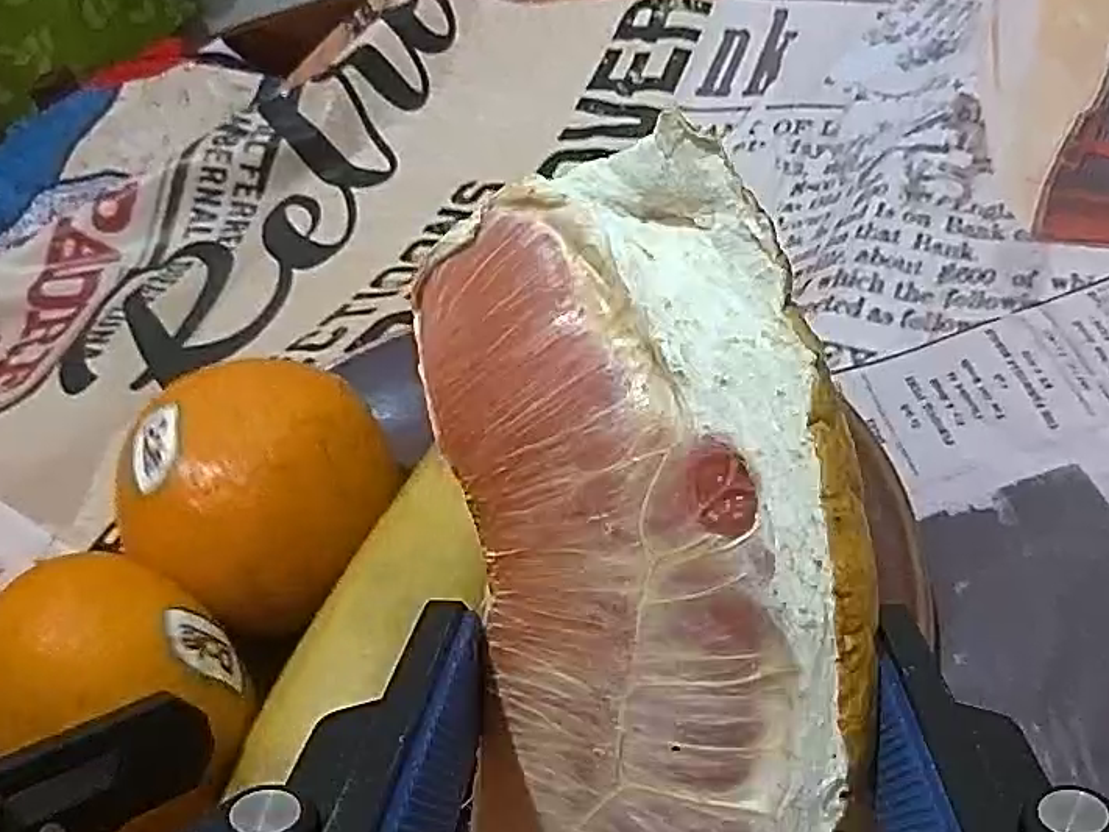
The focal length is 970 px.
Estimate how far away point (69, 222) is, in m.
0.37
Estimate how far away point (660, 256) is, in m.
0.11
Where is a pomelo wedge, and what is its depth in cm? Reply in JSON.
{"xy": [629, 400], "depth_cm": 10.3}
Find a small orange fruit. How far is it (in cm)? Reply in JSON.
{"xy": [258, 478], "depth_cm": 17.9}
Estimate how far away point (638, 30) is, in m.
0.40
